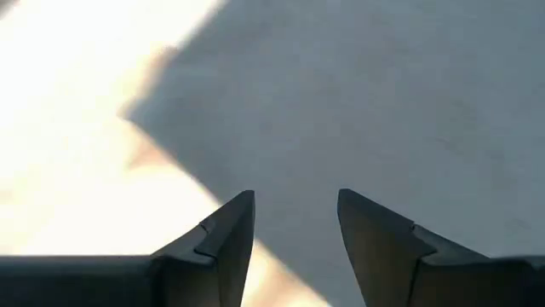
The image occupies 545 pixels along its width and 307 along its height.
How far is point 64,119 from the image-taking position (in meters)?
0.216

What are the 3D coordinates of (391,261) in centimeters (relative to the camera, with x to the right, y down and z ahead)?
(2.9, 2.6, 6.9)

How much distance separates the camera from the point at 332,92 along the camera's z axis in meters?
0.197

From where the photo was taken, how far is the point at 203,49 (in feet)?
0.698

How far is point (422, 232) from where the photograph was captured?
0.070m

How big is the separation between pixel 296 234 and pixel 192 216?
73 millimetres

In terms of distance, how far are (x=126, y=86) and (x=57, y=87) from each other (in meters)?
0.061

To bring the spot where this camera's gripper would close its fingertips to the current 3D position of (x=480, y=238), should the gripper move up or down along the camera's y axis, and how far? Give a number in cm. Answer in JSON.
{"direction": "down", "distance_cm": 3.2}

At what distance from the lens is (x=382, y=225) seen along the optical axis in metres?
0.074

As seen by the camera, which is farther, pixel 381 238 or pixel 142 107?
pixel 142 107

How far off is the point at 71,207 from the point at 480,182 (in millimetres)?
286

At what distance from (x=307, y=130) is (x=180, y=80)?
4.13 inches

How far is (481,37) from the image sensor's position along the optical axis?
0.191 metres

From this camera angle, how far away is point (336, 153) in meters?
0.190

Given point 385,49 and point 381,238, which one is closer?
point 381,238

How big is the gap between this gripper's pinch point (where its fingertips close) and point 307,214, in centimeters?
8.0

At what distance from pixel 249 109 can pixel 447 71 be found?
5.58 inches

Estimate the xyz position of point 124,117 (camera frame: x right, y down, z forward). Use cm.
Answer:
(-11.5, -3.0, 21.0)

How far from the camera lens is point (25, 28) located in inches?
9.20

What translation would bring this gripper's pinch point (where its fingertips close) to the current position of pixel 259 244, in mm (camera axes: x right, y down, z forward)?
(-21, 40, 76)

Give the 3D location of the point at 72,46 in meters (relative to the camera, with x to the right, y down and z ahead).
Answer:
(-0.168, -0.091, 0.226)

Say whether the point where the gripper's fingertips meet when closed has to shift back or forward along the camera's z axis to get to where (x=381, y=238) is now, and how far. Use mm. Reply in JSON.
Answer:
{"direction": "back", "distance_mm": 37}

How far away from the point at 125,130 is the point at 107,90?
1.49 inches

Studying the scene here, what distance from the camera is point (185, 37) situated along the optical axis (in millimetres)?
216

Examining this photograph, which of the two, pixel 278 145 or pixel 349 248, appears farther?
pixel 278 145
